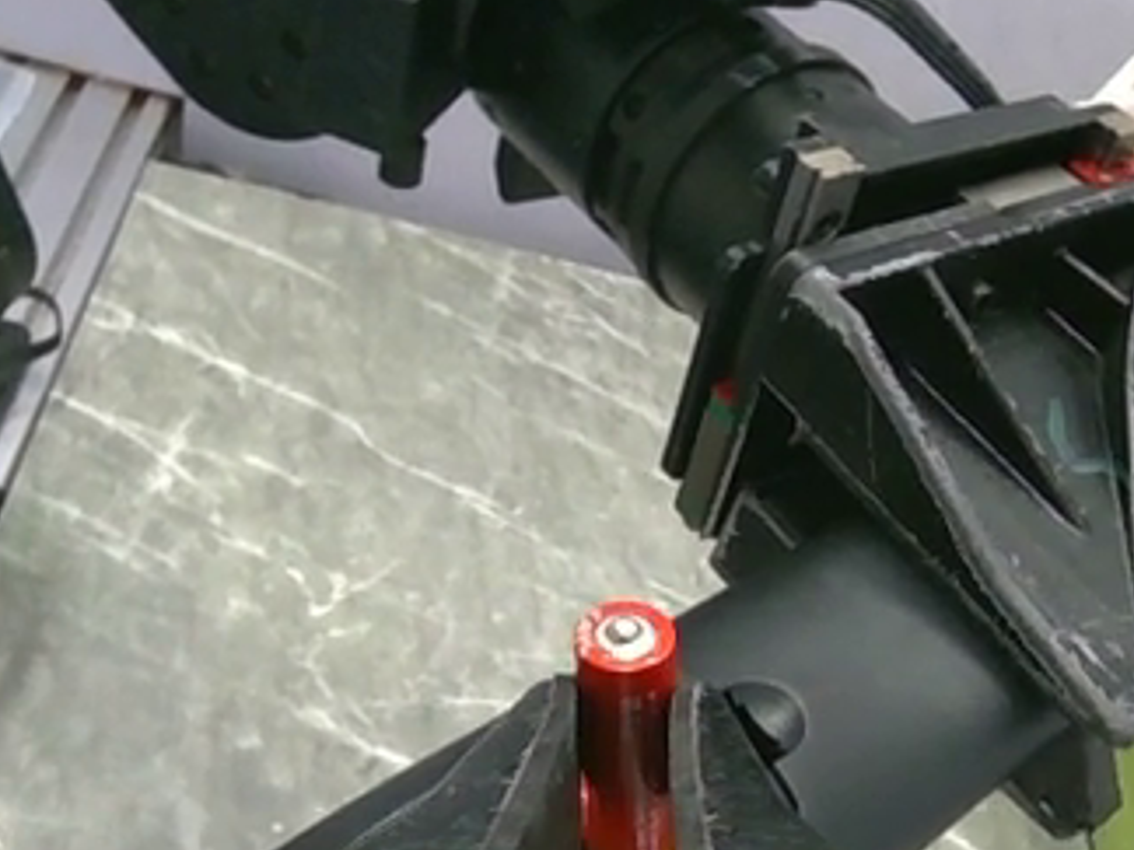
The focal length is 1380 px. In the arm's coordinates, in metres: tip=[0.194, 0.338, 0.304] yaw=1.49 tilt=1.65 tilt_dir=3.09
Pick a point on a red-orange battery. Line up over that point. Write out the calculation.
Red-orange battery: pixel (628, 645)
Where the gripper would land: (623, 722)
Gap right in the image ≈ -0.004 m
Gap up in the image ≈ 0.000 m
Image right, in the arm's axes = (cos(yaw), sin(yaw)) = (cos(1.49), sin(1.49)) = (0.081, 0.997)
Image up, in the arm's axes = (-sin(yaw), cos(yaw)) = (-0.997, 0.081)
Move = gap right · image right + gap up · image up = -0.004 · (0.081, 0.997) + 0.000 · (-0.997, 0.081) = (0.000, -0.004) m
Target = tip + move = (0.194, 0.338) + (0.000, -0.004) = (0.194, 0.334) m
Length of the move = √(0.000² + (-0.004)²) = 0.004 m
Lined up before moving (within 0.02 m)? 0.004 < 0.02, so yes
